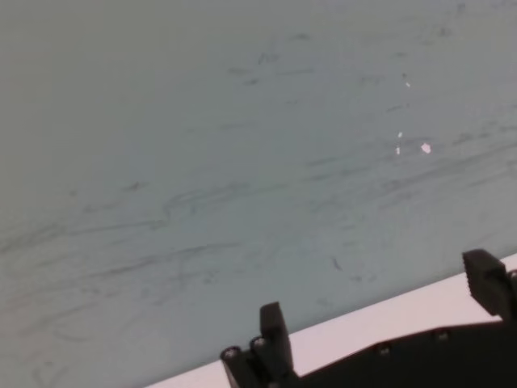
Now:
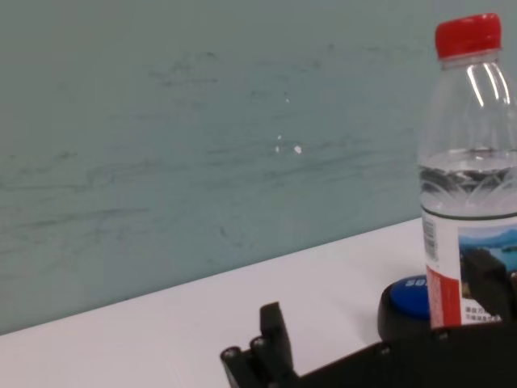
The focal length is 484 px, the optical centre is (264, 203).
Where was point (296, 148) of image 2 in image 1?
[424, 146]
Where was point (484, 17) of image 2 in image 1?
out of view
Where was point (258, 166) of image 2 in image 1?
[375, 176]
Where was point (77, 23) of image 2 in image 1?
[136, 17]
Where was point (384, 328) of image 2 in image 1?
out of view
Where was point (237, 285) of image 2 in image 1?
[363, 336]
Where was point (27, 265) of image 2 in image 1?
[102, 323]
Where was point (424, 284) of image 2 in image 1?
out of view
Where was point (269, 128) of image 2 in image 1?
[385, 124]
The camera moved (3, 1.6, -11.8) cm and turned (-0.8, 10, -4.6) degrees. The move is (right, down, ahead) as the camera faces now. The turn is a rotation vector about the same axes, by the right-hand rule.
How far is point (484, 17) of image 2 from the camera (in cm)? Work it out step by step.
Same point in image 1: out of view, so can't triangulate
Depth ≈ 24.4 cm
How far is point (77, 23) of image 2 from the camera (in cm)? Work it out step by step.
Same point in image 1: (136, 17)
Lens distortion: small
With the camera's turn undone = (136, 17) rotated by (0.8, -10, 4.6) degrees = (56, -17)
Disparity in y = -17 - 23 = -40 px
Pixels from centre = -17 - 203 = -220 px
Depth = (focal length · move down - pixels from centre · move ahead) / disparity = (484 · 1.6 - (-220) · (-11.8)) / (-40) = (774.4 - 2596) / (-40) = -1821.6 / (-40) = 45.5 cm
